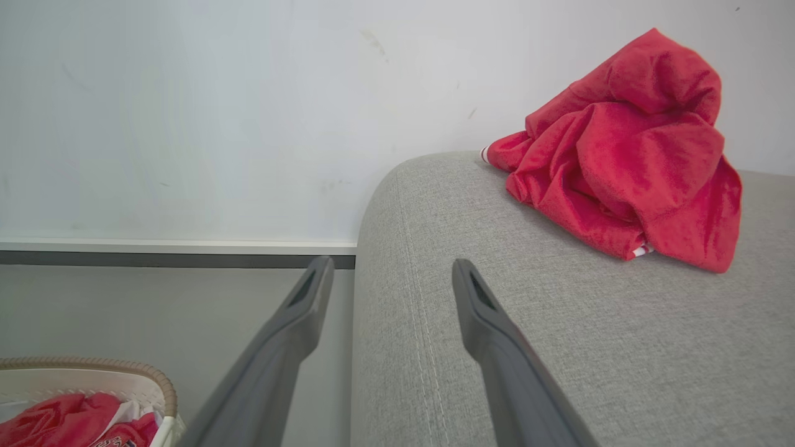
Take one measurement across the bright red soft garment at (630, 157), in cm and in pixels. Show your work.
Physical span ≈ 16.6 cm
Edge pixels: (575, 81), (713, 271)
Apparent span = √((713 − 575)² + (271 − 81)²) = 235 px
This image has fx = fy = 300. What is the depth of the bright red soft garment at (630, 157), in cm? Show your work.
Distance = focal length × physical span ÷ apparent span = 300 × 16.6 ÷ 235 = 21.2 cm
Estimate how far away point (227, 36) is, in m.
0.390
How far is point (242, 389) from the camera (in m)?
0.061
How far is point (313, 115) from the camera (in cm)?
46.4
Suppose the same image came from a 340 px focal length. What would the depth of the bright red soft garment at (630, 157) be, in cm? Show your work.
Distance = focal length × physical span ÷ apparent span = 340 × 16.6 ÷ 235 = 24.0 cm
